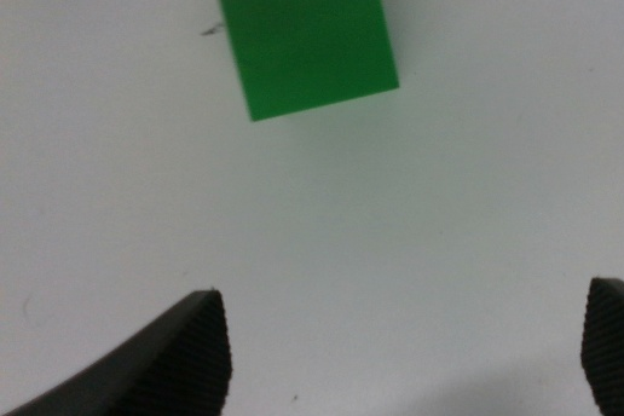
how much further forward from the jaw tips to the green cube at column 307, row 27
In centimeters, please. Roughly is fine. About 7 cm, forward only.
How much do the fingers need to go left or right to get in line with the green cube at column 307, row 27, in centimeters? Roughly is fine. Should be 3 cm left.
